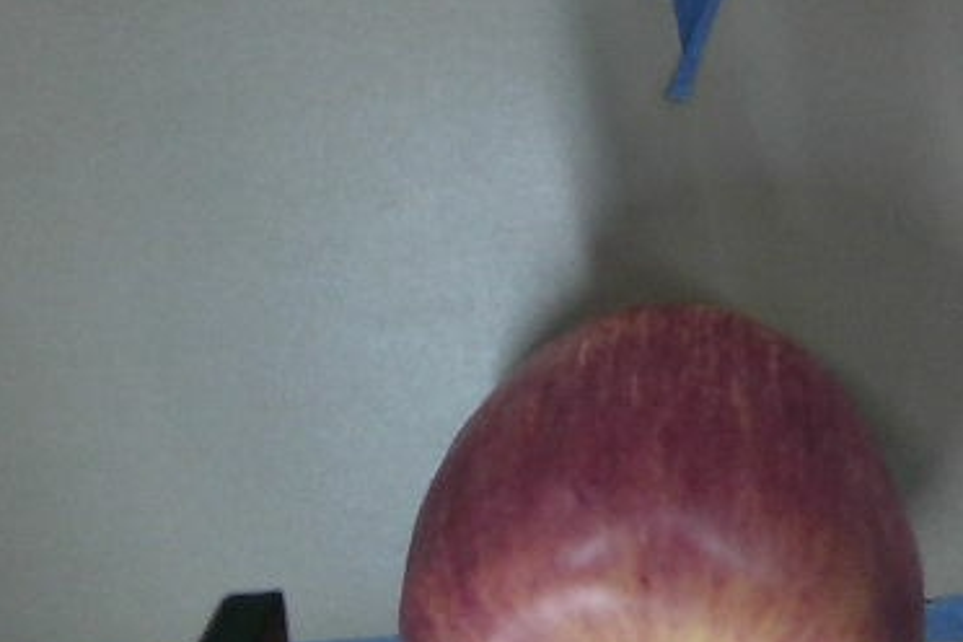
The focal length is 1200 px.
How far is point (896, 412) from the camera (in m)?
0.201
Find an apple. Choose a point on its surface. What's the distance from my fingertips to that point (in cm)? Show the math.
Where the fingertips would meet: at (647, 612), depth ≈ 16.0 cm
Apple: at (661, 599), depth ≈ 15.8 cm
Forward = object depth - fingertip depth = 15.8 - 16.0 = -0.2 cm
Right of the fingertips ≈ 0.2 cm
Down from the fingertips ≈ -0.3 cm
Total distance = sqrt(forward^2 + right^2 + down^2) = sqrt((-0.2)^2 + 0.2^2 + (-0.3)^2) = 0.4 cm
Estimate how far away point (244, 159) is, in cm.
21.1
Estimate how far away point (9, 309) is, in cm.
23.0
